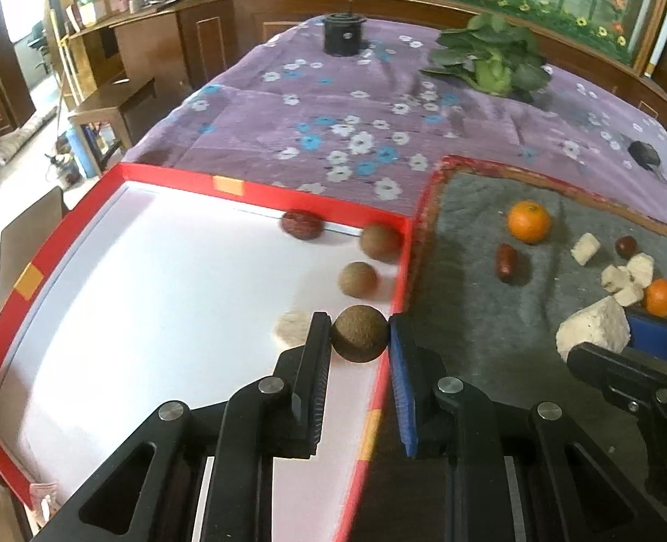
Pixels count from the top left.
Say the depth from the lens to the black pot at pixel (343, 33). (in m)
Approximately 0.393 m.
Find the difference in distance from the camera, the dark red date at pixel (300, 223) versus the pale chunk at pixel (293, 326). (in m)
Just about 0.051 m.
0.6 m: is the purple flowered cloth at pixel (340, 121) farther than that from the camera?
nope
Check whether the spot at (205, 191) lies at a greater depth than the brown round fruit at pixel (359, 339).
yep
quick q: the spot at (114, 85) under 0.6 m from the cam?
nope
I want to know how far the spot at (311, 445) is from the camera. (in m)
Roughly 0.071 m.
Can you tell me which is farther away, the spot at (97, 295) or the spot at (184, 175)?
The spot at (184, 175) is the farther one.
